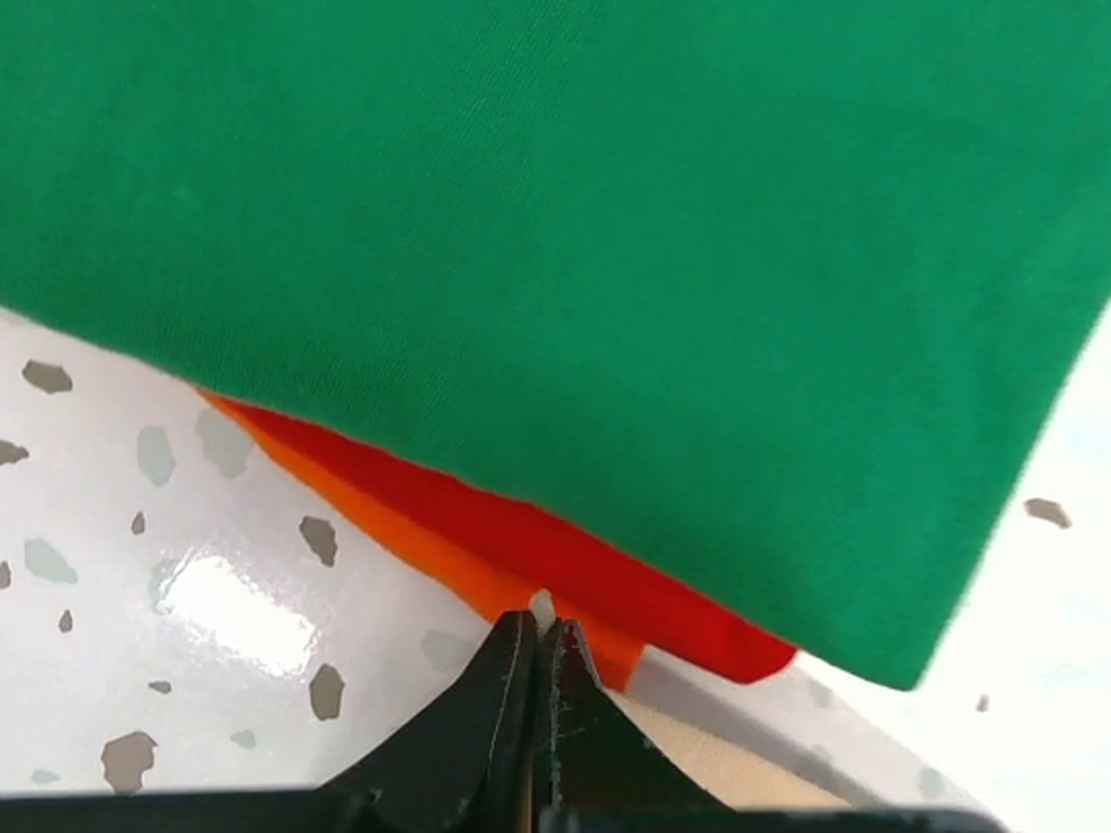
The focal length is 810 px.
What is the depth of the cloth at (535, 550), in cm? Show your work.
Physical span ~ 13.8 cm
Edges: (212, 402), (785, 665)
Span in pixels = sqrt((785 - 212)**2 + (665 - 402)**2) = 630 px
Distance from the camera = focal length * physical span / span in pixels = 810 * 13.8 / 630 = 17.7 cm
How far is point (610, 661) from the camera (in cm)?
18.4
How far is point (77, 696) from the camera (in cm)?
19.1
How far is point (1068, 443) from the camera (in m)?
0.210
